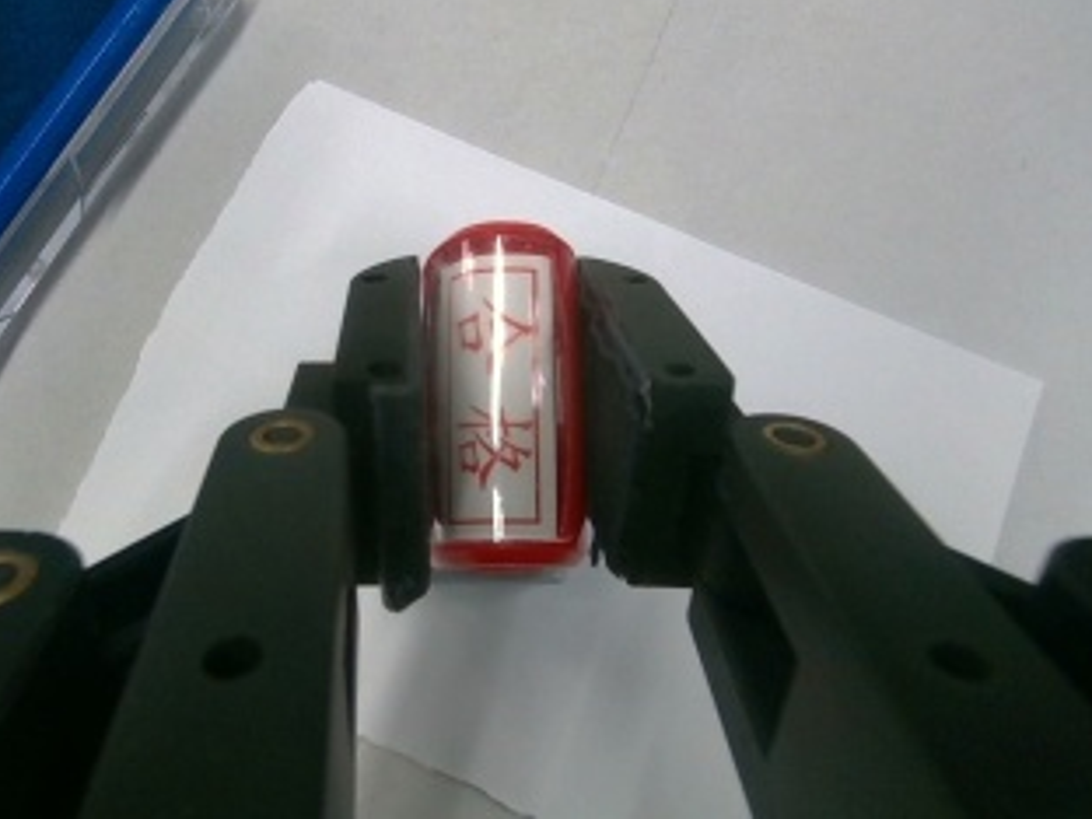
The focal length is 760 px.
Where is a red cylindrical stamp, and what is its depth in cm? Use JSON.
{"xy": [498, 271], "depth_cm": 10.7}
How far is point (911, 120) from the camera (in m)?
0.15
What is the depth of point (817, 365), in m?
0.14
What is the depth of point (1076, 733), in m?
0.05
